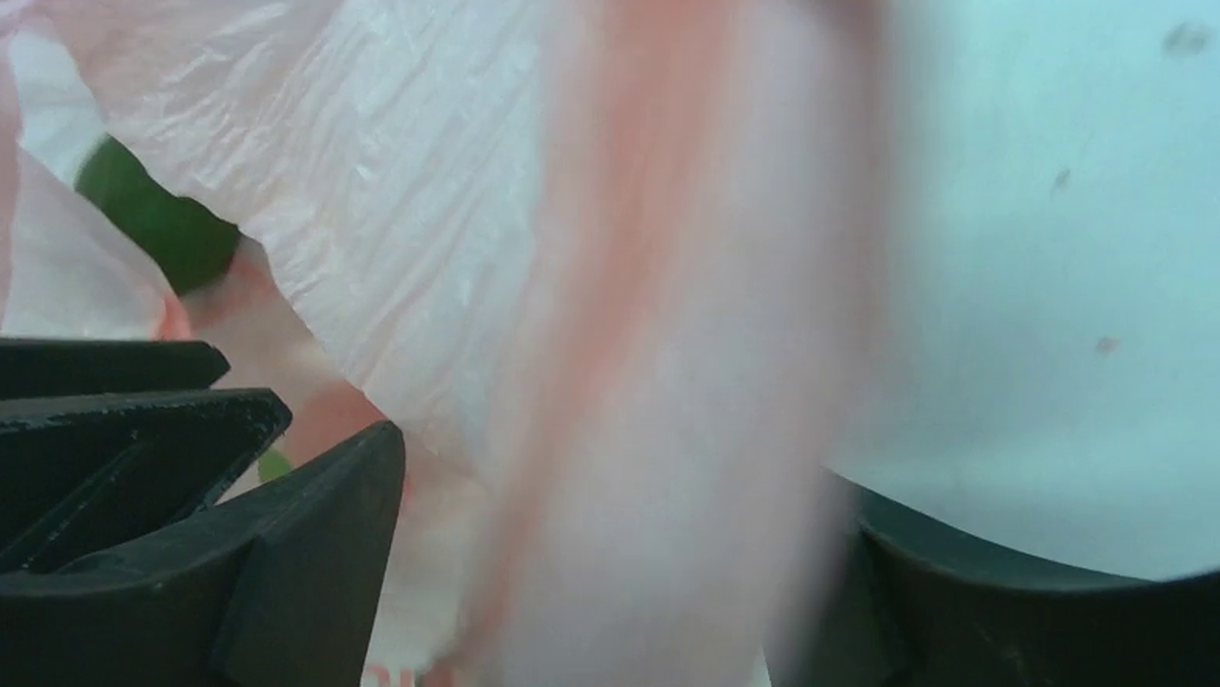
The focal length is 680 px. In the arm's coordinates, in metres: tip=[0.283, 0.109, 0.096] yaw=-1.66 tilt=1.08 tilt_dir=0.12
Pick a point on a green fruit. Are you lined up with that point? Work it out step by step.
Green fruit: pixel (174, 229)
Spot straight below the gripper: (661, 450)
Offset right in the picture ≈ -0.220 m
Offset up in the picture ≈ 0.100 m
Picture right, in the arm's axes = (cos(yaw), sin(yaw)) = (cos(-1.66), sin(-1.66)) = (-0.089, -0.996)
Picture up, in the arm's axes = (-sin(yaw), cos(yaw)) = (0.996, -0.089)
Move = offset right × picture right + offset up × picture up = -0.220 × (-0.089, -0.996) + 0.100 × (0.996, -0.089) = (0.119, 0.210) m
New position = tip + move = (0.283, 0.109) + (0.119, 0.210) = (0.402, 0.319) m
Length of the move = √(0.119² + 0.210²) = 0.241 m
Lined up (within 0.02 m)? 0.241 ≥ 0.02, so no
